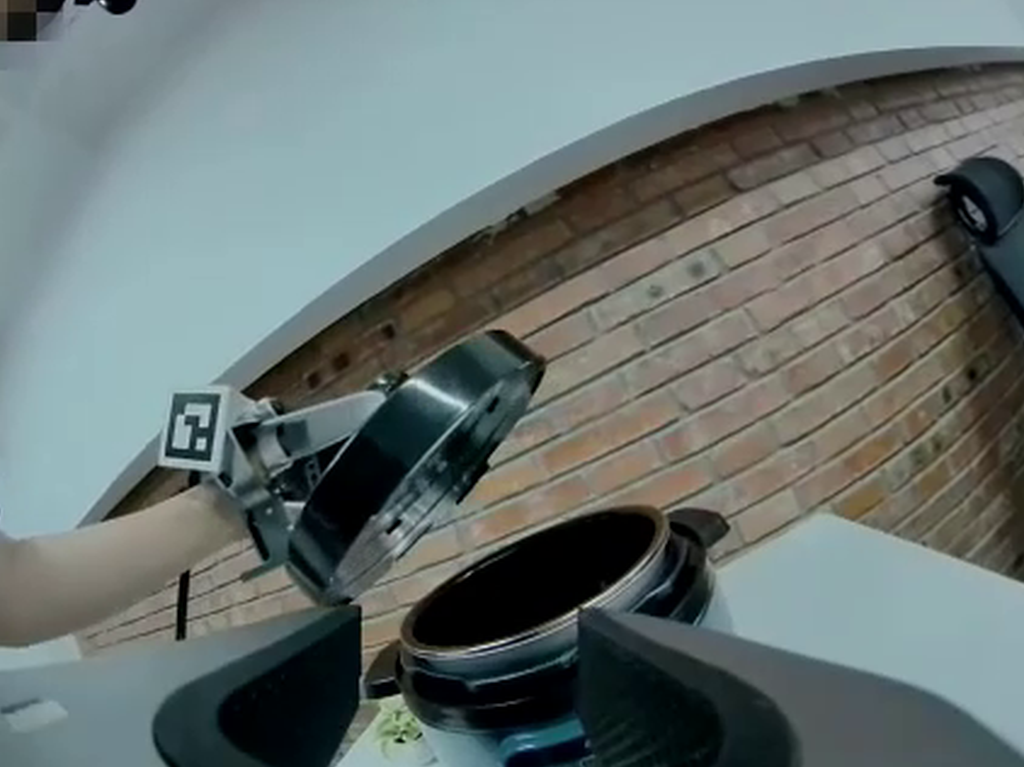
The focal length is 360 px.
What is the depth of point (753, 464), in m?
0.49
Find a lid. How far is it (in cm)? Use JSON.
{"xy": [394, 481], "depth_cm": 15.9}
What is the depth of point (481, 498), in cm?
62.1
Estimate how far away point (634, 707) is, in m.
0.06
